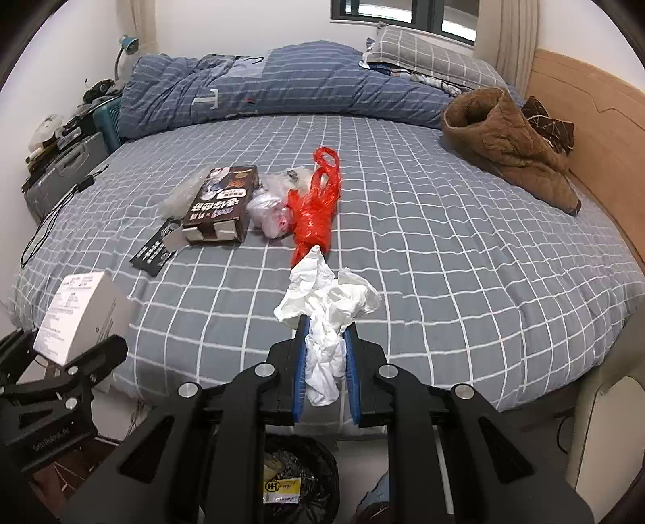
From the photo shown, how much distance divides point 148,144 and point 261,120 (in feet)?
1.57

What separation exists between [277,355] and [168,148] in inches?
34.74

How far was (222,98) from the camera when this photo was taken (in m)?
0.73

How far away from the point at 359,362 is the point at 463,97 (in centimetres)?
76.5

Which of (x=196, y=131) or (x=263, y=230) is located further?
(x=196, y=131)

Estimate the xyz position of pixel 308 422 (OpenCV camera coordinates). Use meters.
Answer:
(-0.019, 0.155, 0.209)

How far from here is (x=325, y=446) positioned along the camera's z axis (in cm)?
40.5

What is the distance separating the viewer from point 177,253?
1.062 feet

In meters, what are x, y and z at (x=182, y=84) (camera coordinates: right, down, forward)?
(-0.611, -0.752, 0.703)

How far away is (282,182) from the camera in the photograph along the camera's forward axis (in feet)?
1.26

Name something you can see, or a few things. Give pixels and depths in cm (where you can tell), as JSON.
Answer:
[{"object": "crumpled white tissue", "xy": [329, 306], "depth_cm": 11.7}, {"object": "bin", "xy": [298, 480]}]

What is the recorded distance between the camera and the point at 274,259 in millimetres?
315

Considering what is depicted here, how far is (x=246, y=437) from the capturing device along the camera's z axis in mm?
46

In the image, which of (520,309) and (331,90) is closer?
(520,309)

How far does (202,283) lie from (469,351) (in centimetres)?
32.6

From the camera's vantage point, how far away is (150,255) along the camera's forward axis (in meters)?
0.31

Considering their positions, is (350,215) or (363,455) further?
(363,455)

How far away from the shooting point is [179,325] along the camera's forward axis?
240 millimetres
